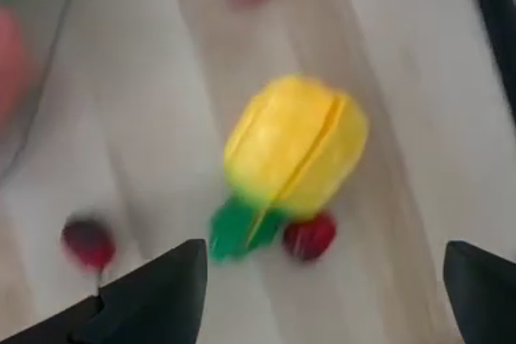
From the fingertips, the distance to the yellow fruit seen at (x=295, y=146) comes to 56 millimeters.
Of the dark cherry seen at (x=88, y=240) and the red berry seen at (x=311, y=235), the manipulator's fingertips sit nearer to the red berry.
